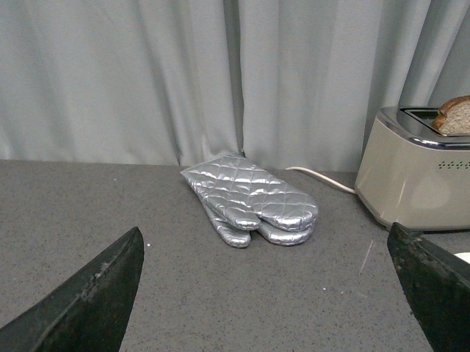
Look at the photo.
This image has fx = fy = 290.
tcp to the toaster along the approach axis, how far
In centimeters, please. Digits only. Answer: 31.3
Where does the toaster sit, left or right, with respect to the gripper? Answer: right
